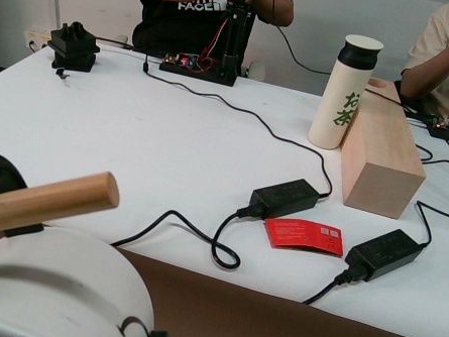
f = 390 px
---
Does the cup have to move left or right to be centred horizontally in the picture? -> right
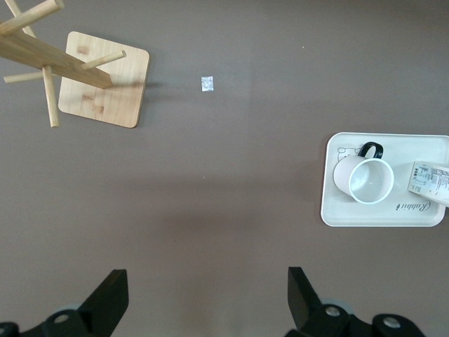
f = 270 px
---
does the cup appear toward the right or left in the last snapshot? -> right
